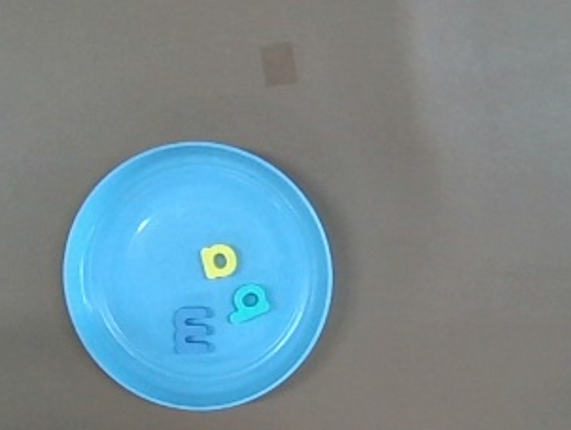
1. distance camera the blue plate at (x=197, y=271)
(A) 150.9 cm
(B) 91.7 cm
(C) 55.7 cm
C
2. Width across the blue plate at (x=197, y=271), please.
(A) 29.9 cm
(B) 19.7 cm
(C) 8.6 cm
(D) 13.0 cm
B
